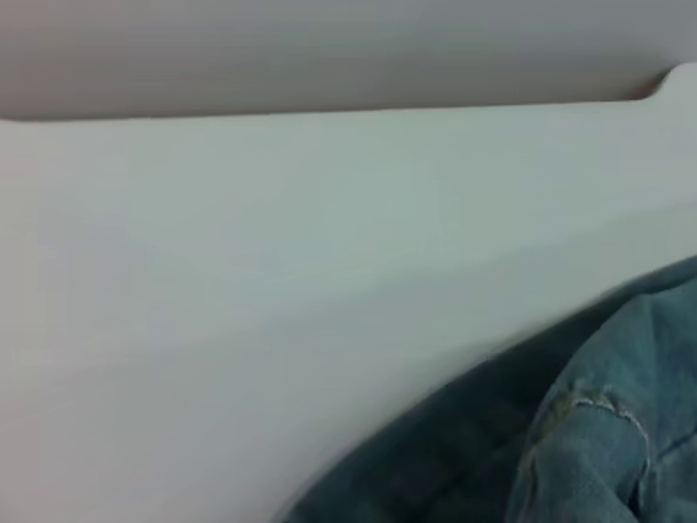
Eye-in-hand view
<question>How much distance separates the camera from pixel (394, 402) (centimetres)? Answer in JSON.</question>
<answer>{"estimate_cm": 33.2}</answer>
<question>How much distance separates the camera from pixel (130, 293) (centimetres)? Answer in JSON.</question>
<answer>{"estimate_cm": 31.6}</answer>
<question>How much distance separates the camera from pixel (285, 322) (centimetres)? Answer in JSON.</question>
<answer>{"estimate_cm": 33.4}</answer>
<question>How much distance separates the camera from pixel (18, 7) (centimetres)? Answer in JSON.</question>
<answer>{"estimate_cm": 32.5}</answer>
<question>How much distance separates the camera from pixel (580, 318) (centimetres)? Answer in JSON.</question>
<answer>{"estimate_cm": 39.1}</answer>
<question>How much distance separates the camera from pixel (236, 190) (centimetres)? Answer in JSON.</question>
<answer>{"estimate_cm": 35.8}</answer>
